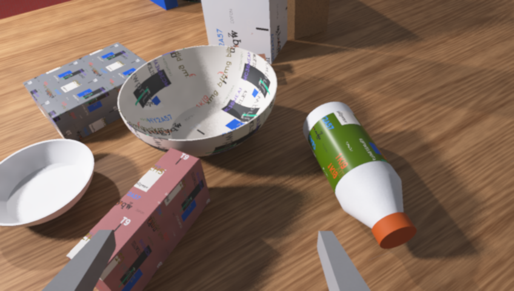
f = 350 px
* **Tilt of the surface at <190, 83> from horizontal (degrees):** 47
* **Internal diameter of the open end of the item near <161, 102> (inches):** 6.3
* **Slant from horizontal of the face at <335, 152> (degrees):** 43
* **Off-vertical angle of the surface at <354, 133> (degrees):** 82
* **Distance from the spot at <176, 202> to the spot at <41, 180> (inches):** 6.8
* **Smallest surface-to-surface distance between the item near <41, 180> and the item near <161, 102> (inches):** 1.8
